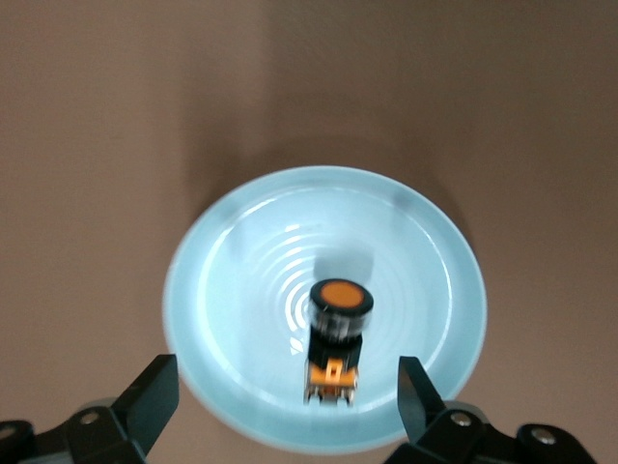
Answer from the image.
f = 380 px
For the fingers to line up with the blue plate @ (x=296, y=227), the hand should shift 0.002 m to the right.
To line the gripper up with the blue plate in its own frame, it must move 0.063 m up.
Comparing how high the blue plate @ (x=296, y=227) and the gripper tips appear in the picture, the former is higher.
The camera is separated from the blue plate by 0.211 m.
